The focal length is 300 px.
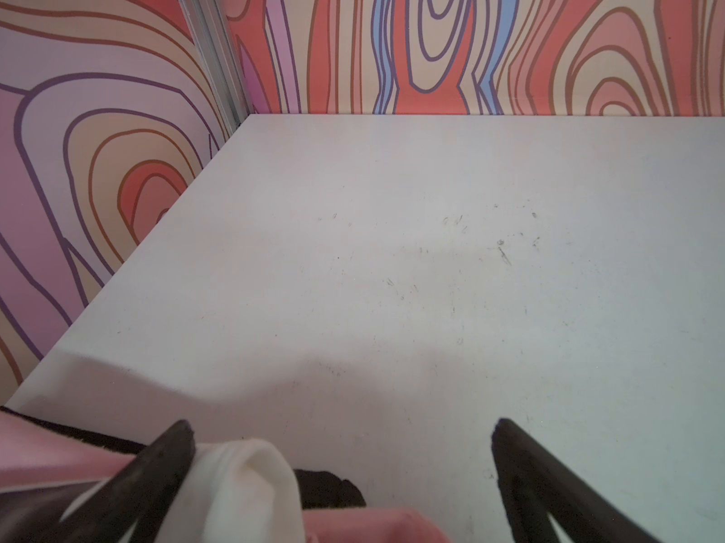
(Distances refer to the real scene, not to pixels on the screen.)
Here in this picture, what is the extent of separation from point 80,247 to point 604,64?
0.560m

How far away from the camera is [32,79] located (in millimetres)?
215

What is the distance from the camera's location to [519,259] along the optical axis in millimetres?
230

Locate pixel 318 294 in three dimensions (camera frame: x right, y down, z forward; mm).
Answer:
(-33, 15, 220)

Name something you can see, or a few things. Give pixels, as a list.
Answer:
- white t-shirt (253, 480)

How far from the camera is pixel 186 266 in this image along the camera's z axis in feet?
0.802

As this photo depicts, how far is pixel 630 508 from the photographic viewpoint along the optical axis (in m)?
0.142

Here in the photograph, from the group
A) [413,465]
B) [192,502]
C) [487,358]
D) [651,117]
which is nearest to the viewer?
[192,502]

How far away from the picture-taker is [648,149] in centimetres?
30.3

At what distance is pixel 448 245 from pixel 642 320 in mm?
121

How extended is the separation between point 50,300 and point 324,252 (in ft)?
0.782

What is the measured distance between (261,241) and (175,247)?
7.9 centimetres

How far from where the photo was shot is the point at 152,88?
0.315 m

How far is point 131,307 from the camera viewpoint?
22.1cm

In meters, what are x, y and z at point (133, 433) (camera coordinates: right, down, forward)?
(-0.131, 0.087, 0.167)

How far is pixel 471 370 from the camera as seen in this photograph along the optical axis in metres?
0.181

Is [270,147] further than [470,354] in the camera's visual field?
Yes

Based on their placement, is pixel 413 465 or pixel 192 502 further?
pixel 413 465
